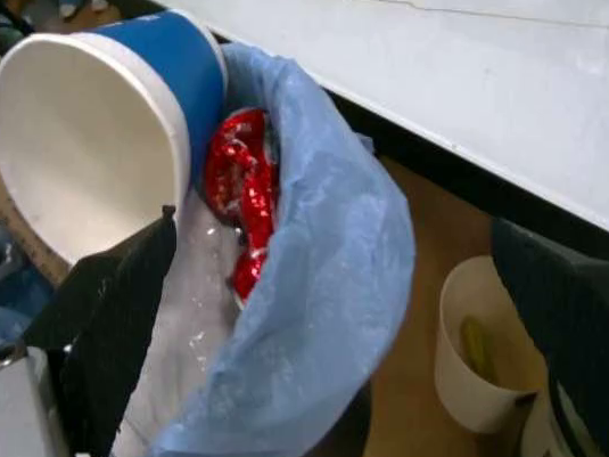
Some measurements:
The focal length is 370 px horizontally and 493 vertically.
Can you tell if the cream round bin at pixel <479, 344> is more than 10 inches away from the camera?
yes
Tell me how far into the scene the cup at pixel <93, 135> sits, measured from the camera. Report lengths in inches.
around 6.3 inches
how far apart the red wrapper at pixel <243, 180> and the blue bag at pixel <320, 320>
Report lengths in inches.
around 3.2 inches
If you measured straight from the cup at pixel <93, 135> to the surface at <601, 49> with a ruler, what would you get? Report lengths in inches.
around 13.0 inches
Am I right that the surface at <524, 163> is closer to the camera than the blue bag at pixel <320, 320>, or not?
no
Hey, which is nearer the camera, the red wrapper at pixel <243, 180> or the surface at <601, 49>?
the red wrapper at pixel <243, 180>
